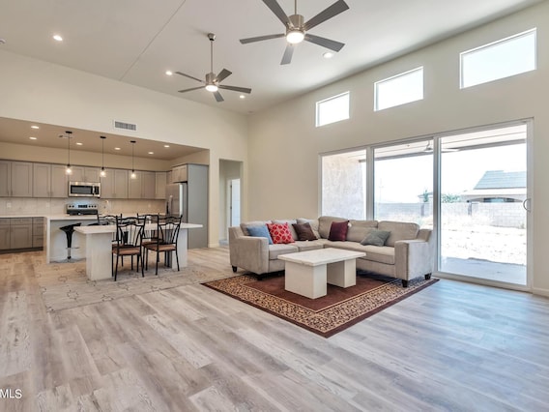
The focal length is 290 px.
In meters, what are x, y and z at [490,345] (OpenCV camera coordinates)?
(1.85, 1.20, 2.54)

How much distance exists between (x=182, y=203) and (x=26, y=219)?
3678 millimetres

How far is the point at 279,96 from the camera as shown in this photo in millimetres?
7179

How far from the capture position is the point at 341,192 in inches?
255

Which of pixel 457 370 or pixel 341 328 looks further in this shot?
pixel 341 328

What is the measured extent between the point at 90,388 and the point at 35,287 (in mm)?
3067

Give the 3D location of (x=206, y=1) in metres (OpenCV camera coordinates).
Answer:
(-0.91, -2.70, 3.76)

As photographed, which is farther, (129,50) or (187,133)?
(187,133)

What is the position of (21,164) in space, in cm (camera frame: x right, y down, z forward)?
(-633, -103, 693)

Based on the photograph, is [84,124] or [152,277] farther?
[84,124]

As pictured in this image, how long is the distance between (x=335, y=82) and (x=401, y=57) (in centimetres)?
143

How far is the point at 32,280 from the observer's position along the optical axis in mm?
4311

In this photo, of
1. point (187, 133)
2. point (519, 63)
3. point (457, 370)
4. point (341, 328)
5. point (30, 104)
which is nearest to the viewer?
point (457, 370)

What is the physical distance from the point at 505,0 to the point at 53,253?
8.68 meters

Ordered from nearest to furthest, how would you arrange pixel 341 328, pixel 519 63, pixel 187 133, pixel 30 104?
pixel 341 328 → pixel 519 63 → pixel 30 104 → pixel 187 133

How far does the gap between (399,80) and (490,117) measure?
5.71 feet

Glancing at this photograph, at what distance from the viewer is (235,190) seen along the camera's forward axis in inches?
388

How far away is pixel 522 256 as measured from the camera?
425 cm

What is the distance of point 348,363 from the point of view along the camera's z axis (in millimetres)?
2225

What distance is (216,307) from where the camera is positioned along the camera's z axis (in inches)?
132

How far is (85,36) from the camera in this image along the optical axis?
4.45m

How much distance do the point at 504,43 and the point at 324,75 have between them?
115 inches

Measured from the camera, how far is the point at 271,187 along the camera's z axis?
790 cm
